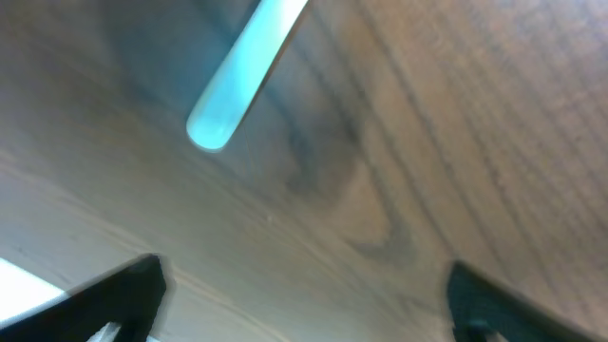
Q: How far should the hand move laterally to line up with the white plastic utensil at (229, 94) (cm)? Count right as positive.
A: -3
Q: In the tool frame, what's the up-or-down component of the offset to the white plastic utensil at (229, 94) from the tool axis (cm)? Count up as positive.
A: +4
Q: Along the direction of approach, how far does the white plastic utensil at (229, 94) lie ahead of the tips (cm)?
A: 7
